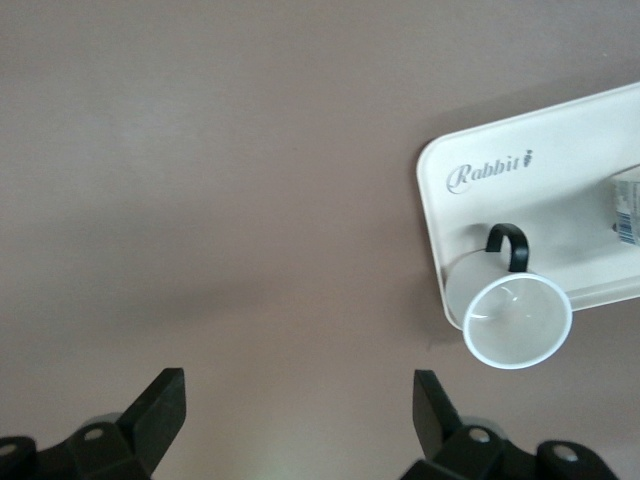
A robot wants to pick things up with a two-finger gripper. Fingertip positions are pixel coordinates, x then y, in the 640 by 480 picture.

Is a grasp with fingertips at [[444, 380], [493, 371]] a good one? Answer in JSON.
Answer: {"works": false, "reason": "misses"}

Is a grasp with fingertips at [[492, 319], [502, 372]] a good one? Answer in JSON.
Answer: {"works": true}

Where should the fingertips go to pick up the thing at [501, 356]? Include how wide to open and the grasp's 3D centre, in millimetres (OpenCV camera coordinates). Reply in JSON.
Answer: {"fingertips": [[431, 296], [486, 304]], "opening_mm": 54, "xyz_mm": [130, 54, 371]}

